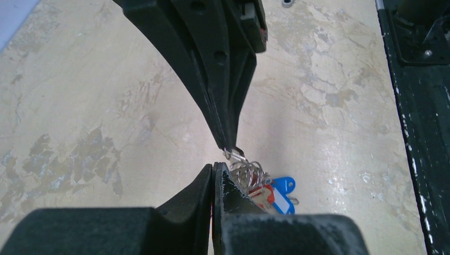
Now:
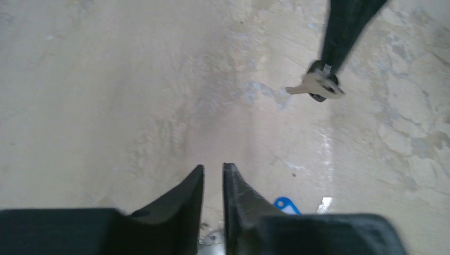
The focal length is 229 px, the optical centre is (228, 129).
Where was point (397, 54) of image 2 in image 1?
[321, 39]
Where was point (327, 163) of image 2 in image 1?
[258, 109]
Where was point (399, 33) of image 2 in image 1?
[324, 26]
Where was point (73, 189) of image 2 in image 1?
[75, 124]
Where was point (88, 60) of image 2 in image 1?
[101, 47]
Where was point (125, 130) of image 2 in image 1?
[117, 88]
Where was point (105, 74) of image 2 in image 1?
[111, 54]
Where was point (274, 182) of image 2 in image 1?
hidden
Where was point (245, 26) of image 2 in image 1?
hidden
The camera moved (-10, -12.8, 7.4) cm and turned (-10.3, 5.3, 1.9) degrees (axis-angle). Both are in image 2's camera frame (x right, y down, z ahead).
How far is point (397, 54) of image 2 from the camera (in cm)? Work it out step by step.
Same point in image 1: (321, 39)
Lens distortion: small
Without the rotation = (321, 39) rotated by (10.3, -5.3, -1.9) degrees = (301, -12)
Shift in x = 301 - 397 = -96 px
Pixels from centre = 301 - 228 = 73 px
Depth = (focal length × move right - pixels from centre × move ahead) / shift = (229 × (-10) - 73 × 7.4) / (-96) = (-2290 - 540.2) / (-96) = -2830.2 / (-96) = 29.5 cm
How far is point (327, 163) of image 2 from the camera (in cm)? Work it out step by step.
Same point in image 1: (258, 109)
Lens distortion: small
Without the rotation = (258, 109) rotated by (10.3, -5.3, -1.9) degrees = (236, 66)
Shift in y = 66 - 163 = -97 px
Pixels from centre = 66 - 129 = -63 px
Depth = (focal length × move down - pixels from centre × move ahead) / shift = (229 × (-12.8) - (-63) × 7.4) / (-97) = (-2931.2 - (-466.2)) / (-97) = -2465 / (-97) = 25.4 cm
